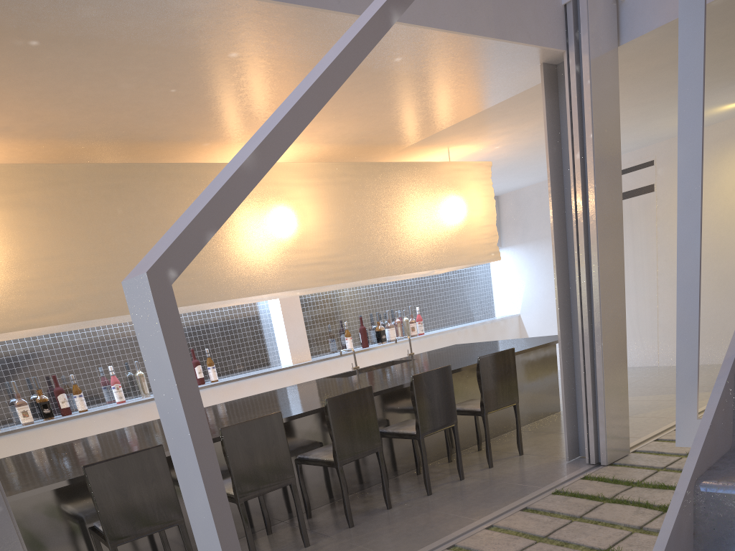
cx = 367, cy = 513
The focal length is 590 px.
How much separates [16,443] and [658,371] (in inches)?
135

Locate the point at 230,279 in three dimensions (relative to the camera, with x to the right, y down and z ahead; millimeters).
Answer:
(-463, -790, 1999)

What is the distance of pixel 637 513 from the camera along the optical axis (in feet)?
5.23

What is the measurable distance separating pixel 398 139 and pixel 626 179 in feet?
6.29

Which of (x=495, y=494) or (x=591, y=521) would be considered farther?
(x=495, y=494)

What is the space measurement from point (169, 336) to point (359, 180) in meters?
2.36

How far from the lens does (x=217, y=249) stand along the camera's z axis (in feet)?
6.42

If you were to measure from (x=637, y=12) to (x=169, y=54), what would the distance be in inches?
51.5

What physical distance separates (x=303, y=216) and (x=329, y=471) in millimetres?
924

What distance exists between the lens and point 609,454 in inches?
79.0

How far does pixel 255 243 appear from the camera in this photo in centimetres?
203

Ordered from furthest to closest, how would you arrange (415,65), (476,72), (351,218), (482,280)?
(482,280) → (351,218) → (476,72) → (415,65)

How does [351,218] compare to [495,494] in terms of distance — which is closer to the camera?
[495,494]

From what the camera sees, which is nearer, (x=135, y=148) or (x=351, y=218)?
(x=135, y=148)

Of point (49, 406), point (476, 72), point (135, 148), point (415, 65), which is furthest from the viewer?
point (49, 406)

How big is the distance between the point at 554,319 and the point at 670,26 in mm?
2529

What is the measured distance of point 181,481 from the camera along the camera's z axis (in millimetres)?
244

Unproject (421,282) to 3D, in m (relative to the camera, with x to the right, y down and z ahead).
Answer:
(0.37, -1.56, 3.99)

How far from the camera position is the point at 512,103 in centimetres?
208

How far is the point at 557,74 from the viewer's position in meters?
1.78

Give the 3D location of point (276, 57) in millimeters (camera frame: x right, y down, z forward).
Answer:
(-213, -1070, 1385)

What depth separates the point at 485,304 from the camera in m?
4.40

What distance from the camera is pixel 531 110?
2.21 metres
